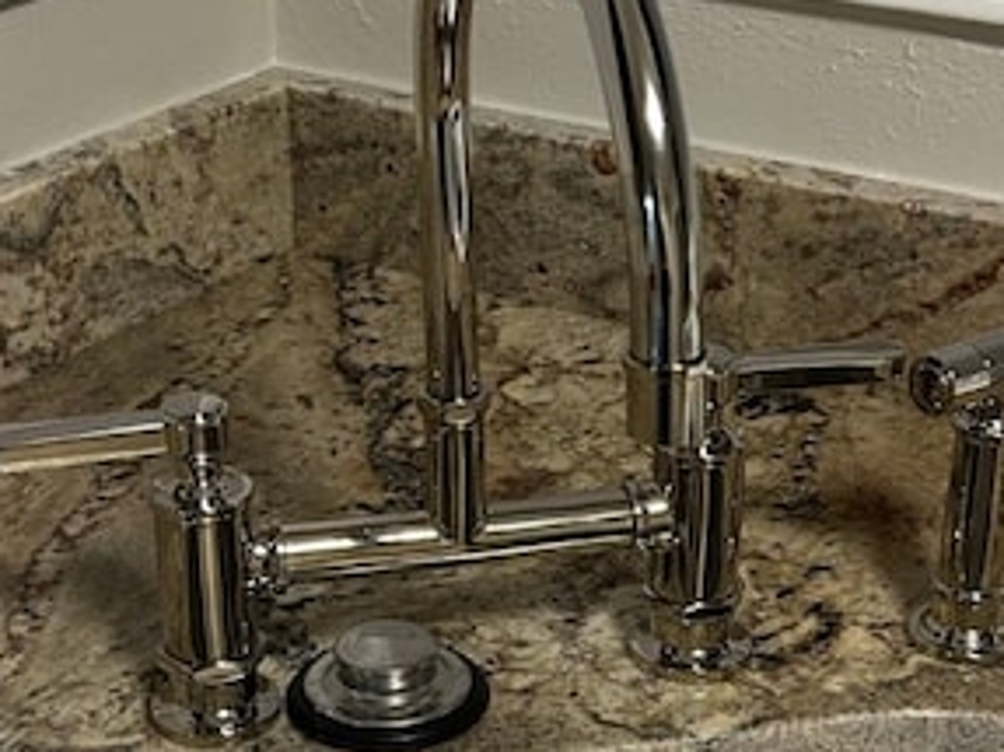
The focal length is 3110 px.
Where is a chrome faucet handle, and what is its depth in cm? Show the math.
Location: (183, 550)
Endpoints: (113, 414), (253, 732)
Span in the image = sqrt((253 - 113)^2 + (732 - 414)^2) = 347 px
Actual span: about 12.9 cm
Distance = focal length * actual span / span in the image = 3110 * 12.9 / 347 = 115.6 cm
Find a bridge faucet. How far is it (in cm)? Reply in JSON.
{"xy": [456, 396], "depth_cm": 117.5}
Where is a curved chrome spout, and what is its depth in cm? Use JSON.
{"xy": [631, 141], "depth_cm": 105.8}
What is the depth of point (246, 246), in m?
1.55
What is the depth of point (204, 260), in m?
1.52
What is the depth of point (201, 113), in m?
1.50
